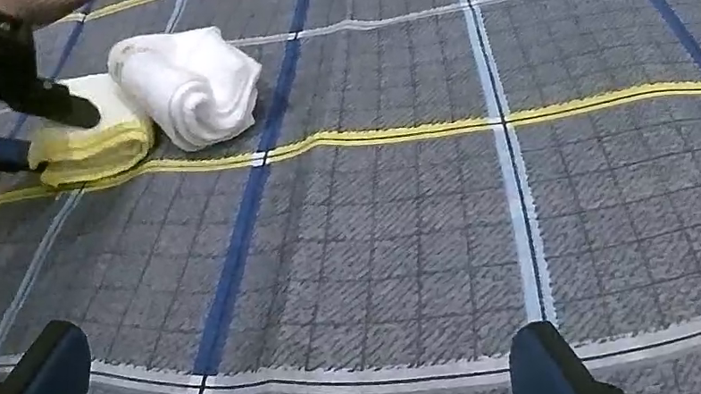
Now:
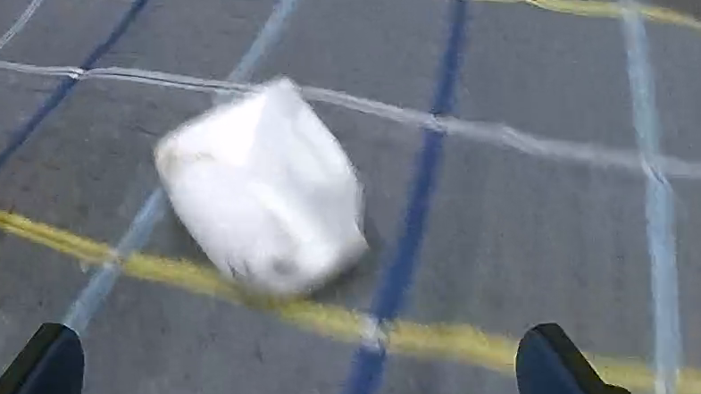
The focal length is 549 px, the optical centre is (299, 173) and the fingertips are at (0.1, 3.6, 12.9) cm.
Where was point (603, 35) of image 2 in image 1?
out of view
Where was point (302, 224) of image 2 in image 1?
[214, 86]
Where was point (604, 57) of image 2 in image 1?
out of view
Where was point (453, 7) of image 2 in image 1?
out of view
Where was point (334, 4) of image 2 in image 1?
out of view
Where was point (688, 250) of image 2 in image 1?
[508, 43]
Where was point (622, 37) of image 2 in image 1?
out of view
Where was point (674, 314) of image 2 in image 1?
[498, 83]
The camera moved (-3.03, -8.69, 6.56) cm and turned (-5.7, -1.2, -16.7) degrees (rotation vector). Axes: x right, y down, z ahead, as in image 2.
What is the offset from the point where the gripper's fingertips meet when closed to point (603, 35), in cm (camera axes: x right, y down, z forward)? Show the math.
In image 1: out of view, so can't triangulate
Depth by eye ≈ 26.8 cm
Right of the camera ≈ 17.1 cm
Down from the camera ≈ -7.8 cm
From the fingertips = (right, down, depth) − fingertips = (17.1, -7.8, 26.8) − (0.1, 3.6, 12.9) = (17.0, -11.4, 13.9) cm
Between the fingers? no
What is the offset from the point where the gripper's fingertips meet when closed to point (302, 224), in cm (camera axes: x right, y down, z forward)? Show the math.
In image 1: (214, 86)
Lens distortion: small
Corrected for the turn = (214, 86) rotated by (5.7, 1.2, 16.7) degrees = (261, 10)
Disparity in y = 10 − 224 = -214 px
Pixels from centre = 10 − 173 = -163 px
Depth = (focal length × move down − pixels from centre × move ahead) ÷ disparity = (549 × (-8.69) − (-163) × 6.56) ÷ (-214) = (-4770.81 − (-1069.28)) ÷ (-214) = -3701.53 ÷ (-214) = 17.3 cm
Right of the camera = (x − centre x) × depth ÷ focal length = (302 − 299) × 17.3 ÷ 549 = 0.1 cm
Down from the camera = (y − centre y) × depth ÷ focal length = (224 − 173) × 17.3 ÷ 549 = 1.6 cm
From the fingertips = (right, down, depth) − fingertips = (0.1, 1.6, 17.3) − (0.1, 3.6, 12.9) = (0.0, -2.0, 4.4) cm
Between the fingers? no
